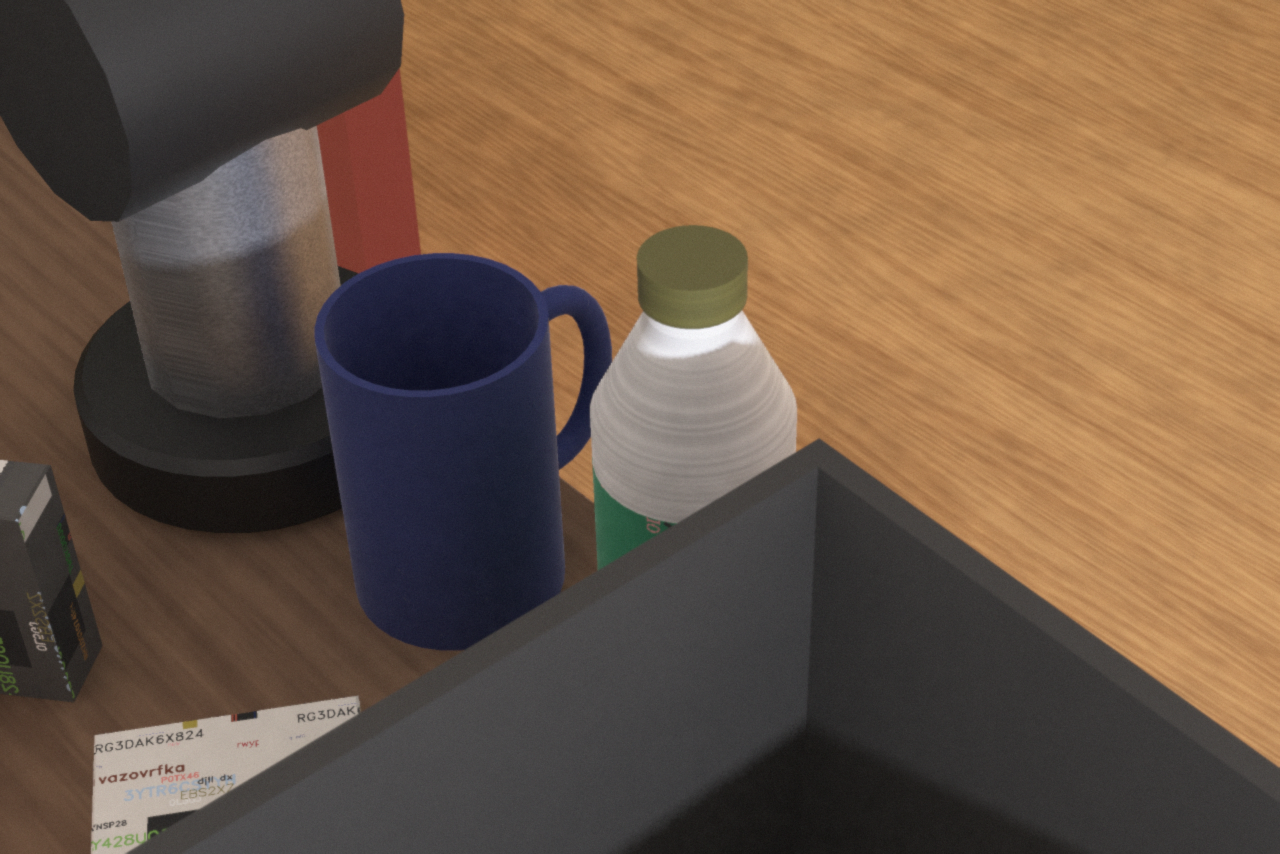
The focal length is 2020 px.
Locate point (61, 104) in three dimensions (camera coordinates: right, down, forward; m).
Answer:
(-0.179, -0.100, 0.624)

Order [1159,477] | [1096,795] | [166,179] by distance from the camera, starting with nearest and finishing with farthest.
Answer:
[1096,795] → [166,179] → [1159,477]

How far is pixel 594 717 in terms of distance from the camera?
479 millimetres

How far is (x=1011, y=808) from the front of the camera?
48.8 centimetres

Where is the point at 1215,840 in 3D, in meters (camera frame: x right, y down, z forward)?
(0.123, 0.088, 0.430)

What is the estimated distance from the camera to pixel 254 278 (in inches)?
26.80

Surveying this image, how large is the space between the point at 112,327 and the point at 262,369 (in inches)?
3.40

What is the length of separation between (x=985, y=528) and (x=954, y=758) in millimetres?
1275

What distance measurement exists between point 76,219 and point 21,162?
0.188 ft

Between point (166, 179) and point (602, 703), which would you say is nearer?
point (602, 703)

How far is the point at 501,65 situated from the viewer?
2360mm

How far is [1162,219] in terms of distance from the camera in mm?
2096

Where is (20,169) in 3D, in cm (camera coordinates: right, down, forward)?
(-27.7, -11.5, 90.3)

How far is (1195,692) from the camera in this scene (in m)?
1.607

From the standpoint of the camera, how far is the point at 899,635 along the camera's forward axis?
0.493 meters

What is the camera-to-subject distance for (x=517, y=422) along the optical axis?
2.052ft

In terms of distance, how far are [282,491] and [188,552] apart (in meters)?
0.042

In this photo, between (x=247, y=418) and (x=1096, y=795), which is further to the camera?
(x=247, y=418)

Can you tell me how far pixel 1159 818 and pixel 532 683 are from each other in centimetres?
14.2

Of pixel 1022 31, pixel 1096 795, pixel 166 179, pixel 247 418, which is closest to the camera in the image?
pixel 1096 795

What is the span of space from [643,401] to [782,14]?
194.9cm

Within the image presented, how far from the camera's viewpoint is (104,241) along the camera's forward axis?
0.860m

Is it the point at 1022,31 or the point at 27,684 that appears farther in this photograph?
the point at 1022,31
